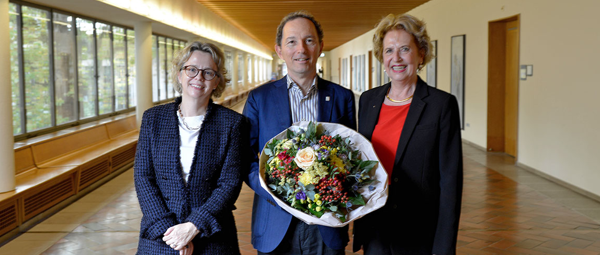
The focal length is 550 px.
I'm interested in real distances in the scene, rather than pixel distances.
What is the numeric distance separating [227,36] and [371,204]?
61.7 ft

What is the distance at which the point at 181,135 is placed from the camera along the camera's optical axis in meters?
2.14

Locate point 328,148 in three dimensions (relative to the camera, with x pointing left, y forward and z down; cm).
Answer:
(-10, 183, 7)

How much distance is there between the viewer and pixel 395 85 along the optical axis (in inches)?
86.4

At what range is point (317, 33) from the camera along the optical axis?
7.16 feet

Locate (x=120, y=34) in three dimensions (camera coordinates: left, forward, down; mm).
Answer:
(3966, 12126, -2047)

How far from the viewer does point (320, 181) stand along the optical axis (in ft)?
5.84

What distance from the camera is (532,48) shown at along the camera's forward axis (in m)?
7.53

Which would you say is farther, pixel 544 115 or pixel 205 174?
pixel 544 115

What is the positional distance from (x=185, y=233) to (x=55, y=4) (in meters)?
6.99

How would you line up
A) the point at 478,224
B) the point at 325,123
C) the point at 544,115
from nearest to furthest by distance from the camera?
1. the point at 325,123
2. the point at 478,224
3. the point at 544,115

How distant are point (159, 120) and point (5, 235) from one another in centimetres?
360

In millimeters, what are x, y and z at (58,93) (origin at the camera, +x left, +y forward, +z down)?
(3746, 8534, -528)

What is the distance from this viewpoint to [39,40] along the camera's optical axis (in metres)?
7.82

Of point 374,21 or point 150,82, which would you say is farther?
point 374,21

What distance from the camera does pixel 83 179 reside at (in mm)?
6829

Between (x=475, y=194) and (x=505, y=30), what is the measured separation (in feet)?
13.2

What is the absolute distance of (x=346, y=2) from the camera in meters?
13.1

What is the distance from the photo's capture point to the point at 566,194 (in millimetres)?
6192

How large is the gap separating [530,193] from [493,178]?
0.89 metres

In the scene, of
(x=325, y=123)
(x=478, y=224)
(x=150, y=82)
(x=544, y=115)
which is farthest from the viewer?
(x=150, y=82)

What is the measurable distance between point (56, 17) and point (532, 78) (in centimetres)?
713

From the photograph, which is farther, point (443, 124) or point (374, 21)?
point (374, 21)
